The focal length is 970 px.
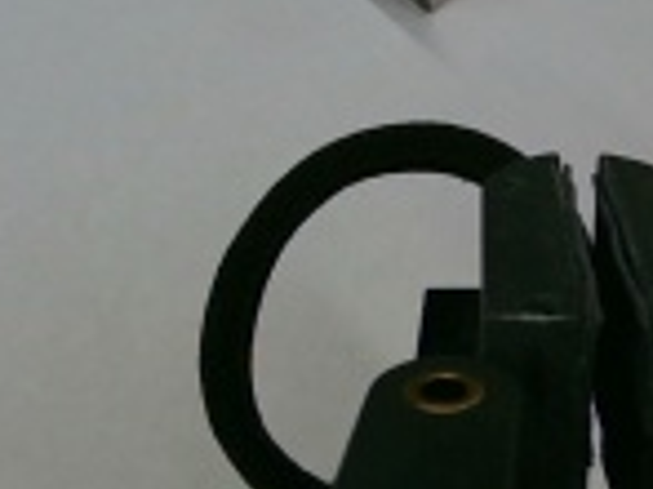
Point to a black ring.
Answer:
(317,295)

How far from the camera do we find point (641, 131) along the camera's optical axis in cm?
21.0

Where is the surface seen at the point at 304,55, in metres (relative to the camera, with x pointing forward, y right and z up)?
(0.235, -0.005, 0.046)

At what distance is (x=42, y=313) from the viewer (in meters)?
0.216

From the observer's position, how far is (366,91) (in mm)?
227

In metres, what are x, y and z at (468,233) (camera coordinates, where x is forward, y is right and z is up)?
(0.206, 0.031, 0.002)

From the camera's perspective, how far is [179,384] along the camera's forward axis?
0.203 metres

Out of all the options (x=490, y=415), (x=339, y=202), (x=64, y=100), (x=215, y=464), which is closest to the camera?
(x=490, y=415)

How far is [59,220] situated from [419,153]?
14.2cm

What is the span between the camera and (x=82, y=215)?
0.225 m

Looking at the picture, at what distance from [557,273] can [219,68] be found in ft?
0.558

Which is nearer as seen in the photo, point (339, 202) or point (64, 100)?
point (339, 202)

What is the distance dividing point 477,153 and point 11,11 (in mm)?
190

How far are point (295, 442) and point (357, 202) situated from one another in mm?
53

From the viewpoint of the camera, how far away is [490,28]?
0.229 m

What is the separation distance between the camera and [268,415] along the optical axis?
0.643 feet

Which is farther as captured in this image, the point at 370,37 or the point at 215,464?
the point at 370,37

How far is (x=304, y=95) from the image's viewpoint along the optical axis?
229mm
